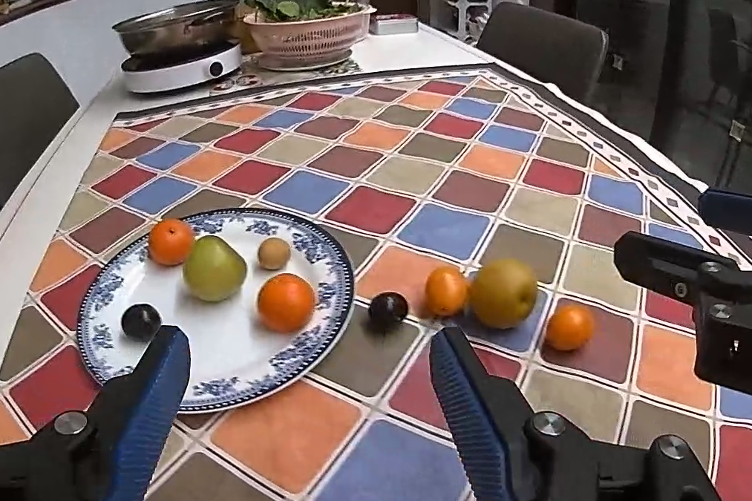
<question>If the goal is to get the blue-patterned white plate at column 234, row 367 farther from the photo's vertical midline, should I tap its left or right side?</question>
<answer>right</answer>
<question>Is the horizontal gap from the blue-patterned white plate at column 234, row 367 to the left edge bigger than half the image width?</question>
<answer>no</answer>
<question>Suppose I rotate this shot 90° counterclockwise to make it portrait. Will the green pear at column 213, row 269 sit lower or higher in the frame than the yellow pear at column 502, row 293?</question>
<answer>lower</answer>
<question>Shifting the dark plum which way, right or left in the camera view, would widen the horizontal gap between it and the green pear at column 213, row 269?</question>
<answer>right</answer>
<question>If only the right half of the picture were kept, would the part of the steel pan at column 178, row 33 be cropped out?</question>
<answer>yes</answer>
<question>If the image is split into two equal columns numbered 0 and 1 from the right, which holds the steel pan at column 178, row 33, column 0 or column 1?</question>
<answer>column 1</answer>
